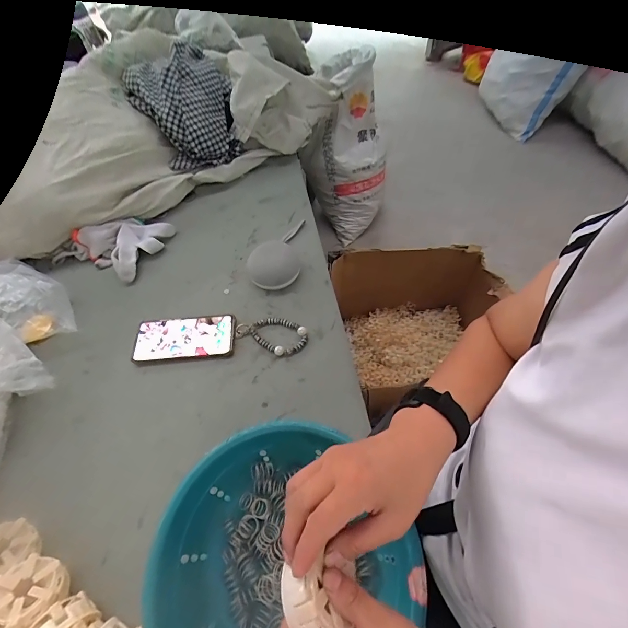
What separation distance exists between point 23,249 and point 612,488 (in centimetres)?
89.4

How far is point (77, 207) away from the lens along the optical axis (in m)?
0.63

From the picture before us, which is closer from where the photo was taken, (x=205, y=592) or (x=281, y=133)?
(x=205, y=592)

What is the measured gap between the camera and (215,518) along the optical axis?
1.336 feet

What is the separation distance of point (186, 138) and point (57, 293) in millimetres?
415

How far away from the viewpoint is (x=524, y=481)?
0.24 meters

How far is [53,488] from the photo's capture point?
44.7 cm

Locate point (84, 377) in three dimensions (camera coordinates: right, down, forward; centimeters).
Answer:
(-37.5, 10.4, 54.2)

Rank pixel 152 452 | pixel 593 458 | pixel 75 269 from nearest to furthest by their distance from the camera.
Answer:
pixel 593 458, pixel 152 452, pixel 75 269

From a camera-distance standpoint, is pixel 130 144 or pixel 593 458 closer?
pixel 593 458

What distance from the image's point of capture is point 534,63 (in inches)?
51.36

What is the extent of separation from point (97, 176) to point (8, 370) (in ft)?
1.22

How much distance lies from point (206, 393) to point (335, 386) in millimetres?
201

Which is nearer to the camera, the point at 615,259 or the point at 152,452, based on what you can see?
the point at 615,259

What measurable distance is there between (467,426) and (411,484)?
89 mm

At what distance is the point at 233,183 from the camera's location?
79.1 cm

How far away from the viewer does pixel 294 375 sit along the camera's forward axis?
52.8 centimetres

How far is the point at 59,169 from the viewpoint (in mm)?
639

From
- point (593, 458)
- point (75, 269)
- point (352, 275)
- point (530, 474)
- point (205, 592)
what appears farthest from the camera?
point (352, 275)

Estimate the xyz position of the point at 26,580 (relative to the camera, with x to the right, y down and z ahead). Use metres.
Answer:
(-0.305, 0.283, 0.352)

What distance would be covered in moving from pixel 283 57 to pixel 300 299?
1439 millimetres

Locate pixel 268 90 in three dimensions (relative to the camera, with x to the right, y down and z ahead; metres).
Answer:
(-0.101, -0.494, 0.734)

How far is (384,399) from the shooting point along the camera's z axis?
2.787ft
